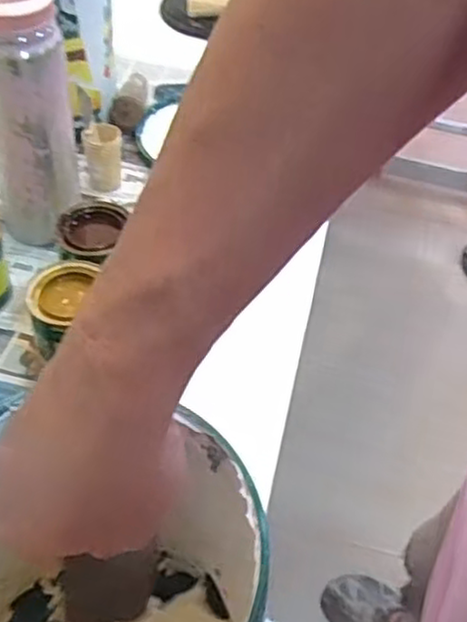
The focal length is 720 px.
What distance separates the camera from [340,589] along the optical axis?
1253 mm

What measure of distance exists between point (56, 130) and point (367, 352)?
44.75 inches

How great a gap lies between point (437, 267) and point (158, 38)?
0.933 m

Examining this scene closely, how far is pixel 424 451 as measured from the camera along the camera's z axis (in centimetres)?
151.4

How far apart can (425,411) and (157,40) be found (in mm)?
959

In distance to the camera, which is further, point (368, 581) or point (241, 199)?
point (368, 581)

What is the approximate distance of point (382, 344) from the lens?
166.8 centimetres

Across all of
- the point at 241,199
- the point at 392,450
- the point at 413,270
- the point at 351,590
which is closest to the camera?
the point at 241,199

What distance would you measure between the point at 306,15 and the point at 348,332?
1494 millimetres

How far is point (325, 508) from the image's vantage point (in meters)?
1.395

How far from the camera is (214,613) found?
0.455 meters

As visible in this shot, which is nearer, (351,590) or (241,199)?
(241,199)

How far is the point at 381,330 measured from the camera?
5.552ft

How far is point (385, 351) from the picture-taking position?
1651 mm

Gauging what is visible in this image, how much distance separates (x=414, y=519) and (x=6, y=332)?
1009 mm

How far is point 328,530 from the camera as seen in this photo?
1364 mm

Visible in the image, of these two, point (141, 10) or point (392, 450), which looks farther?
point (392, 450)

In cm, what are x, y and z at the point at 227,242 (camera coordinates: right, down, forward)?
(-0.2, -2.3, 23.9)

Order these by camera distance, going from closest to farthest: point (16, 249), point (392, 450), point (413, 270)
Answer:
point (16, 249)
point (392, 450)
point (413, 270)

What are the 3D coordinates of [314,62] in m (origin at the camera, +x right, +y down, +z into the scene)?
(0.024, -0.075, 0.214)

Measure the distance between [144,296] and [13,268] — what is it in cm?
49.4

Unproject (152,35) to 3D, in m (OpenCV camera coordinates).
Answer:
(-0.158, -0.538, 1.380)

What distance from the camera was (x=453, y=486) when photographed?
1.469 m
